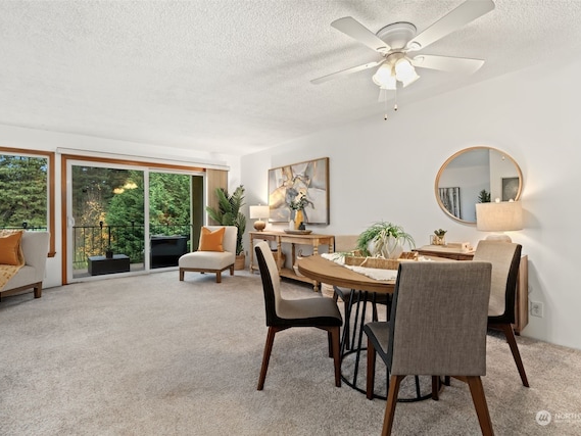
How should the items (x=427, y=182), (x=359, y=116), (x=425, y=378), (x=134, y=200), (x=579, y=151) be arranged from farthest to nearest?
(x=134, y=200) → (x=359, y=116) → (x=427, y=182) → (x=579, y=151) → (x=425, y=378)

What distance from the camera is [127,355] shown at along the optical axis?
237 centimetres

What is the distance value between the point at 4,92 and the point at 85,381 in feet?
9.88

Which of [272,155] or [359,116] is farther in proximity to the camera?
[272,155]

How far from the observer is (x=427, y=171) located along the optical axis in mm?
3515

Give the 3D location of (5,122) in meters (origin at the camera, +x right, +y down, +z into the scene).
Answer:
(-3.71, -1.25, 4.12)

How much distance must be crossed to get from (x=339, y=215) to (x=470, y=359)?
10.6 ft

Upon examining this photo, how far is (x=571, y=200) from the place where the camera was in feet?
8.43

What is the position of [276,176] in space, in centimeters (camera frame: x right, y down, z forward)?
(-25, -73, 559)

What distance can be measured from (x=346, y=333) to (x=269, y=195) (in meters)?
3.76

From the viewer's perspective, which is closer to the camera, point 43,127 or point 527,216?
point 527,216

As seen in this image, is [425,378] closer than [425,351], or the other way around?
[425,351]

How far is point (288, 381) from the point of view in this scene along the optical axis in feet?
6.60

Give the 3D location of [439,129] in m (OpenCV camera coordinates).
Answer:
(1.57, -0.93, 3.41)

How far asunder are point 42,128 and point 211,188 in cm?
268

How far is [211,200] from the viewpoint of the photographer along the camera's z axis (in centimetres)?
612

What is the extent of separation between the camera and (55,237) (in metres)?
4.61

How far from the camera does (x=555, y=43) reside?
240cm

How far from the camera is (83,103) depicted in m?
3.51

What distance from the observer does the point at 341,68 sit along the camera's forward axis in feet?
9.13

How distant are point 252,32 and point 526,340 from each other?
322cm

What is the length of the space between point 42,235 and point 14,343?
5.93ft

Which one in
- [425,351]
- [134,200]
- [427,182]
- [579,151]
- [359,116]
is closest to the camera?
[425,351]
